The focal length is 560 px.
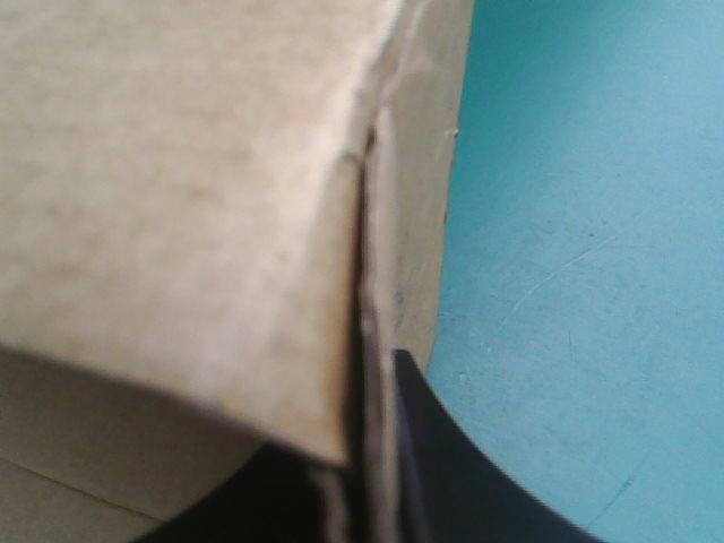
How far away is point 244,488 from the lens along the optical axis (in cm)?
7.0

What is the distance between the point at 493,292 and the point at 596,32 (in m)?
0.19

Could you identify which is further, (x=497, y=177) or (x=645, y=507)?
(x=497, y=177)

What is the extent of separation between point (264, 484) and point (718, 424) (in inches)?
8.22

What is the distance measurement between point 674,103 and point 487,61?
4.03 inches

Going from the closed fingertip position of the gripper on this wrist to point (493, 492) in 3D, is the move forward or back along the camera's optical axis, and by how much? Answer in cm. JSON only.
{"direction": "back", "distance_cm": 5.2}

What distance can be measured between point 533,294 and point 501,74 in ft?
0.46

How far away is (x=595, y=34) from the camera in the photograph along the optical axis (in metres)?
0.33

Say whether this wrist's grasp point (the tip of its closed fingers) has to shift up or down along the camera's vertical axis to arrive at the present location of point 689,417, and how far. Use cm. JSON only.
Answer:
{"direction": "down", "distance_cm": 3.4}

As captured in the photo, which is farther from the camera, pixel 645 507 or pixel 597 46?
pixel 597 46

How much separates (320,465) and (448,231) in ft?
0.66

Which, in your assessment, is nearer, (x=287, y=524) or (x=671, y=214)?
(x=287, y=524)

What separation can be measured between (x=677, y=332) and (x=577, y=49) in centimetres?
17.7

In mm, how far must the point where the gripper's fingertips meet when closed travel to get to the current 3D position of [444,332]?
123

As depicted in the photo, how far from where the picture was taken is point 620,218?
0.868 ft

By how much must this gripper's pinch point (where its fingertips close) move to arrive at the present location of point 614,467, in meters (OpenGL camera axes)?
(0.092, -0.050, -0.085)

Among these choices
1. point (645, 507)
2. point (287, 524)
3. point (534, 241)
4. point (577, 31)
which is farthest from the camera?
point (577, 31)

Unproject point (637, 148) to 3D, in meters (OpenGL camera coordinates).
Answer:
(0.140, 0.049, -0.286)

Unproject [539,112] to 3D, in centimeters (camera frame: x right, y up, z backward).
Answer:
(9.6, 7.2, -30.4)

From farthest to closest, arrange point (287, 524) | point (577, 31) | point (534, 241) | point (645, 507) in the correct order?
point (577, 31) > point (534, 241) > point (645, 507) > point (287, 524)

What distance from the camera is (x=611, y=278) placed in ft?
0.81

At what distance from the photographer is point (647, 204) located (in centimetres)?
26.8

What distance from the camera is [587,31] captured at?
0.33 m

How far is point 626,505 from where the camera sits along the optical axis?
0.20 m

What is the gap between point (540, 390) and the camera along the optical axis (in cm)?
22.4

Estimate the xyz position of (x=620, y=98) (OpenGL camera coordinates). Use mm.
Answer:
(140, 79, -305)

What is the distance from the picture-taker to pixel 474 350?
23.5cm
